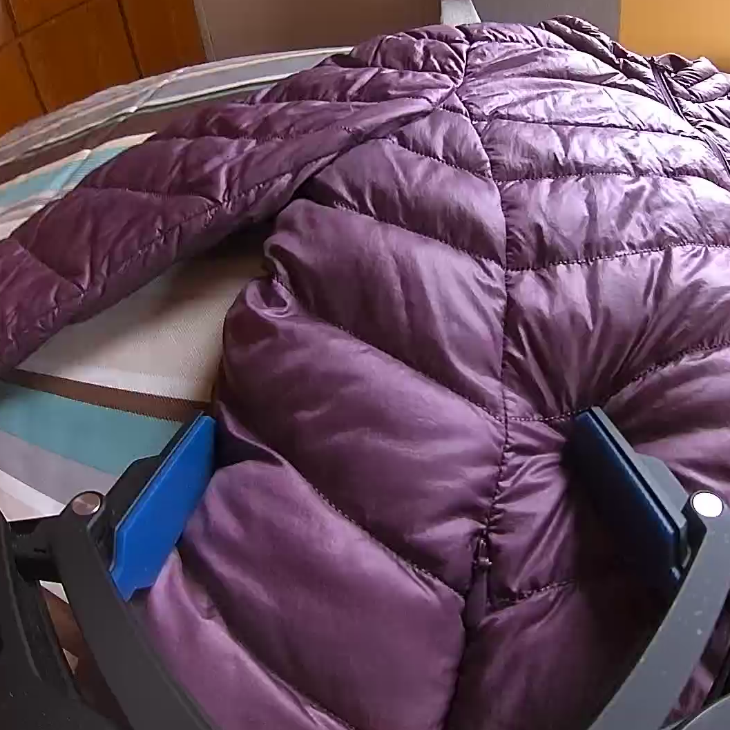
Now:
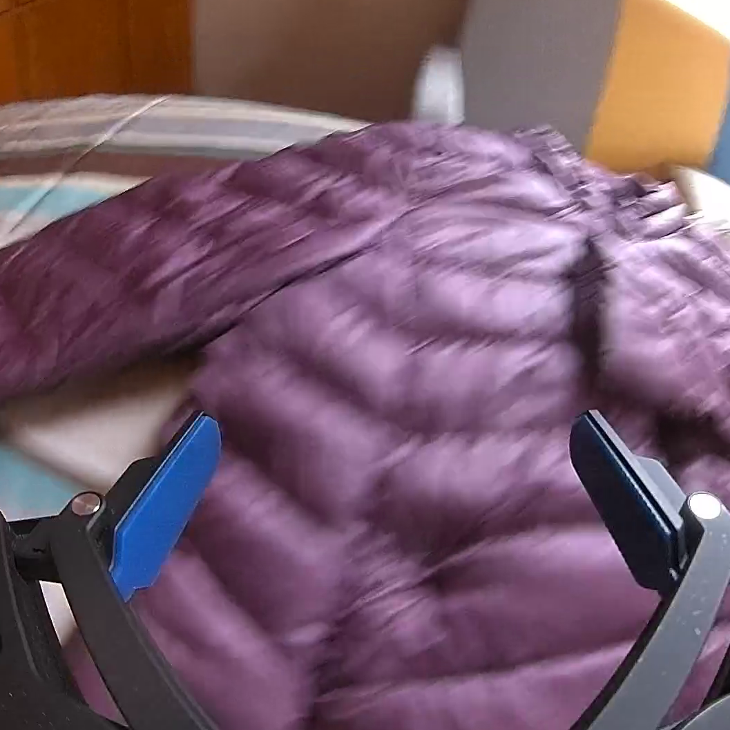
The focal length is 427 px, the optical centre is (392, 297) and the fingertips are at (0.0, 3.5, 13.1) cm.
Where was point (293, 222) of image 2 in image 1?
[341, 107]
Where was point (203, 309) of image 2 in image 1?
[259, 184]
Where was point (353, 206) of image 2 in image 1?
[401, 86]
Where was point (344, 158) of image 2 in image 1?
[382, 56]
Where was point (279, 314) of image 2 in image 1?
[343, 175]
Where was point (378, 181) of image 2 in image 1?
[421, 68]
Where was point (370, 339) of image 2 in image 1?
[448, 186]
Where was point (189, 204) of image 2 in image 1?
[229, 116]
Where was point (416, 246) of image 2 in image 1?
[475, 109]
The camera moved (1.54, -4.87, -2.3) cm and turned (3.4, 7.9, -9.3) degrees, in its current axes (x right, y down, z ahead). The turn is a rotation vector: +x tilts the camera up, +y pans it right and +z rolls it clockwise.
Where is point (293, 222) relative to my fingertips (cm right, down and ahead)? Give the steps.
Same point in image 1: (341, 107)
Lens distortion: too large to triangulate
Estimated depth ≈ 22.4 cm
Right of the camera ≈ -5.4 cm
Down from the camera ≈ -4.0 cm
Offset = (right, down, depth) - fingertips = (-5.4, -4.0, 22.4) - (0.0, 3.5, 13.1) = (-5.4, -7.5, 9.3) cm
Between the fingers? no
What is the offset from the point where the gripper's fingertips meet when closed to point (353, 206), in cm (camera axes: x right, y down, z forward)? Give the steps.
Same point in image 1: (401, 86)
Lens distortion: too large to triangulate
Estimated depth ≈ 24.2 cm
Right of the camera = (x - centre x) · depth / focal length = (353 - 392) · 24.2 / 427 = -2.2 cm
Down from the camera = (y - centre y) · depth / focal length = (206 - 297) · 24.2 / 427 = -5.2 cm
Offset = (right, down, depth) - fingertips = (-2.2, -5.2, 24.2) - (0.0, 3.5, 13.1) = (-2.2, -8.7, 11.1) cm
Between the fingers? no
